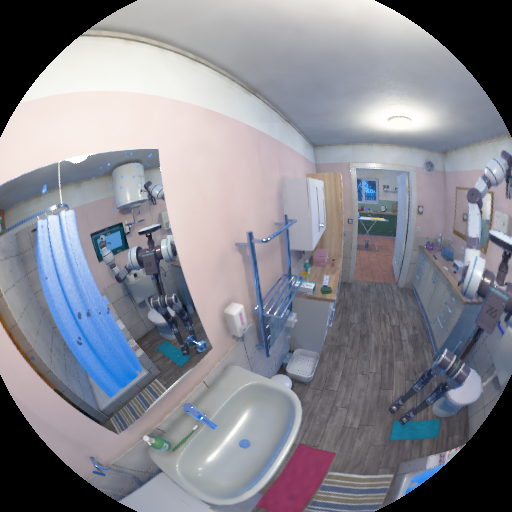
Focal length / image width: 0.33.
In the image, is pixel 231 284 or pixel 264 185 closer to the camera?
pixel 231 284

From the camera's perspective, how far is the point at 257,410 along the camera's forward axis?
0.596m

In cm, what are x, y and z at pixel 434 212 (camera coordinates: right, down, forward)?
(290.2, -70.7, 159.4)

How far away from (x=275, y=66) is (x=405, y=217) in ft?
9.731

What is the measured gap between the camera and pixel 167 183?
1.469 ft

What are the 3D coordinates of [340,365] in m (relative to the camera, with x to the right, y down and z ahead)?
(0.913, 1.183, 1.413)

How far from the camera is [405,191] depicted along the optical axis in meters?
1.959

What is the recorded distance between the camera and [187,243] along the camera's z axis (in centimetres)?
54.7

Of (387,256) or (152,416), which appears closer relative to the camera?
(152,416)

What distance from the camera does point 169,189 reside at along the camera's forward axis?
45.8 cm

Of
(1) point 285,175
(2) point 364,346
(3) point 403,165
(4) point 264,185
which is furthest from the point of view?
(3) point 403,165

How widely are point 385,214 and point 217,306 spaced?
20.870ft

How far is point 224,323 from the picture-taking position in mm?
748

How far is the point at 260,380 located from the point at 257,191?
997 millimetres

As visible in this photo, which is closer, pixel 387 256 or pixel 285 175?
pixel 285 175

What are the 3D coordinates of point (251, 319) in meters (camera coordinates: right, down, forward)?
(-0.027, 0.378, 0.965)

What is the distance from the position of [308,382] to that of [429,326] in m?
1.888

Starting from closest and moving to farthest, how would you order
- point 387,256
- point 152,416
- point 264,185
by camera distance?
point 152,416
point 264,185
point 387,256

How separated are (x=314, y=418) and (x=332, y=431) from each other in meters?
0.221

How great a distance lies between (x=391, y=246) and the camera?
4.069m

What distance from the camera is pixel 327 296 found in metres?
1.323

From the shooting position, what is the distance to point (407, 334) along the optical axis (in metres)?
1.425

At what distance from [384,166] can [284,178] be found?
199.3 centimetres
